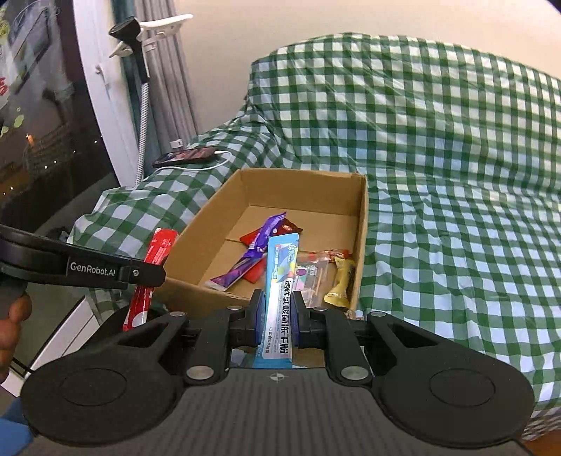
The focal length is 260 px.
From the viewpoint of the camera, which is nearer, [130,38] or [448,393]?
[448,393]

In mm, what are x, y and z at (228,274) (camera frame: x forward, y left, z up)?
(416, 79, -62)

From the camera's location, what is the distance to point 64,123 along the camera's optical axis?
0.898 metres

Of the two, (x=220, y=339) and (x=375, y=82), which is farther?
(x=375, y=82)

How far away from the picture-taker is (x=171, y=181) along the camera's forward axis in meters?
0.502

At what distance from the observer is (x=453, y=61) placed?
50.3cm

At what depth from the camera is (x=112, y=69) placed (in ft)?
2.575

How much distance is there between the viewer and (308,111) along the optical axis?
74.1cm

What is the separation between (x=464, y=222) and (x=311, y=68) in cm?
61.4

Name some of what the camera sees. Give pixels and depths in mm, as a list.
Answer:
- blue sachet [281,291]: 142 mm

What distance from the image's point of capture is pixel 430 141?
0.636 meters

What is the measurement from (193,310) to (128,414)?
331mm

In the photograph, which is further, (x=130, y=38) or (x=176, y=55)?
(x=176, y=55)

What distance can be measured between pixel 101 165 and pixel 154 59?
0.642 meters

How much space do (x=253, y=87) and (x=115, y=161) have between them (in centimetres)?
73.7

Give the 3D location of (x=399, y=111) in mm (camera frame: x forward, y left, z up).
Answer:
(635, -349, 358)

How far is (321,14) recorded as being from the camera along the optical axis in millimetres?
671

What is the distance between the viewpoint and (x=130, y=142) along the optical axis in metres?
1.013
